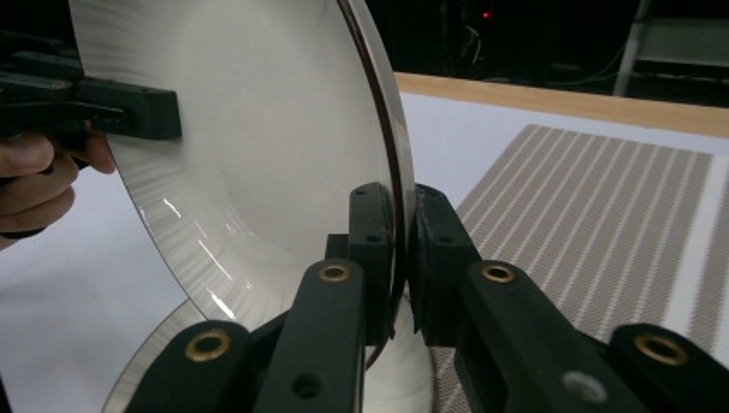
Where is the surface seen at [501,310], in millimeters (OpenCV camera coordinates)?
(22, 16, 59)

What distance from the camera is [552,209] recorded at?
0.964ft

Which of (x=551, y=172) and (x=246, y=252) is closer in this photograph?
(x=246, y=252)

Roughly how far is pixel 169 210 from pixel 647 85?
6.064 ft

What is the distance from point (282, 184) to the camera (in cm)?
16.4

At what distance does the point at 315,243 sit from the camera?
0.525 feet

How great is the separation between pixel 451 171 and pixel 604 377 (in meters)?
0.32

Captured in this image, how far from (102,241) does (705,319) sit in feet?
1.59

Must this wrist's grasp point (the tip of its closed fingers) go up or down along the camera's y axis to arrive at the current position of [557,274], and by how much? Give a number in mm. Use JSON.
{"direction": "down", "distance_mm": 39}

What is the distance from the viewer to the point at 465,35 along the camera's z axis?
1789 millimetres

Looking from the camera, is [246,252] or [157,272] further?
[157,272]

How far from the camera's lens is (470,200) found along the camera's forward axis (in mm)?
322

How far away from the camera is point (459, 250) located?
75 mm

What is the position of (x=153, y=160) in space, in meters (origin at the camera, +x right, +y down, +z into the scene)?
(-0.107, -0.023, 0.190)

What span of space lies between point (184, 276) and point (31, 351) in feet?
0.63

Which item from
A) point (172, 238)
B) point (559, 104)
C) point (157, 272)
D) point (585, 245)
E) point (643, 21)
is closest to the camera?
point (172, 238)

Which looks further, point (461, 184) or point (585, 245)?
point (461, 184)

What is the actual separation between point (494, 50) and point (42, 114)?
6.206 ft

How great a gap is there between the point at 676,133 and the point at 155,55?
41.2 centimetres

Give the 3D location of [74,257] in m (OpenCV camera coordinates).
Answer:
(-0.281, 0.050, 0.360)

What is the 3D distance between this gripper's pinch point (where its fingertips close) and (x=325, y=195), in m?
0.04

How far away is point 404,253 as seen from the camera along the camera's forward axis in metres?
0.09

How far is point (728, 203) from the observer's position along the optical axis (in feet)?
0.86

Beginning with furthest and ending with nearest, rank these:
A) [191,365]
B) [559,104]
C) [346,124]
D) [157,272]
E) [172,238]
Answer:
[559,104] → [157,272] → [172,238] → [346,124] → [191,365]

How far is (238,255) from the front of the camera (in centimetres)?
19.1

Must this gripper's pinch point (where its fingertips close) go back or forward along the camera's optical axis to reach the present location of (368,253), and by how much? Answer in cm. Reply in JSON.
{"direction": "back", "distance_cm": 3.6}

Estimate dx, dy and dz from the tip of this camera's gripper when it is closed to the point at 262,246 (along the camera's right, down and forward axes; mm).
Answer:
(-58, 13, 70)
